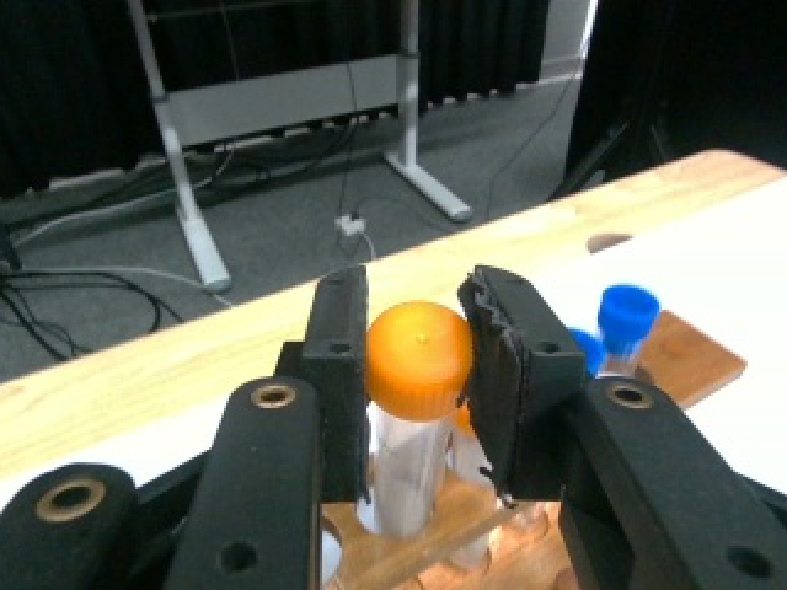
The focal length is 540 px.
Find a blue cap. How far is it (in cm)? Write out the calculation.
Pixel: (628, 313)
Edges: (628, 286), (628, 352)
Size in the image = 352 - 286 = 66 px
Physical size ≈ 2.0 cm
Distance from the camera = focal length × physical size / size in the image = 540 × 2.0 / 66 = 16.4 cm
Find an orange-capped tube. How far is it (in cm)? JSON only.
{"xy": [416, 340], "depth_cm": 8.6}
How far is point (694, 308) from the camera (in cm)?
34.0
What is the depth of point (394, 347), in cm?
8.5
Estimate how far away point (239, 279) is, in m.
1.418
